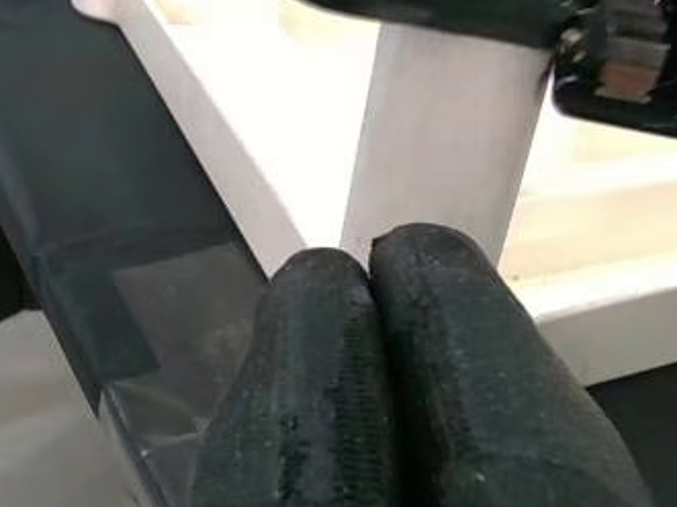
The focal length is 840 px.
Is the spot at (x=142, y=305) farther from the camera than the spot at (x=495, y=328), or is it the other way around? Tell me briefly.
Farther: the spot at (x=142, y=305)
Which of the spot at (x=371, y=479) and the spot at (x=373, y=289) is at the greater distance from the camera? Answer in a sentence.
The spot at (x=373, y=289) is deeper.
distance from the spot at (x=373, y=289) to the spot at (x=142, y=305) in centimetres? Tell me briefly.
Close to 19.4 centimeters.
Tell which is farther away: the spot at (x=520, y=21) or the spot at (x=109, y=362). Tell me briefly.
Farther: the spot at (x=109, y=362)
How far is the spot at (x=551, y=70) from me, looking through this camera in centimetres? Tell me briefly.
About 14.4 centimeters from the camera.
how far the spot at (x=109, y=362) from the spot at (x=551, y=70)
(in centimetres) Tell me briefly.
About 16.1 centimeters apart.
Please estimate how far the spot at (x=371, y=479) lies from the spot at (x=495, y=328). (in centimetres) Tell me briefly.
About 1.7 centimeters, straight-line.
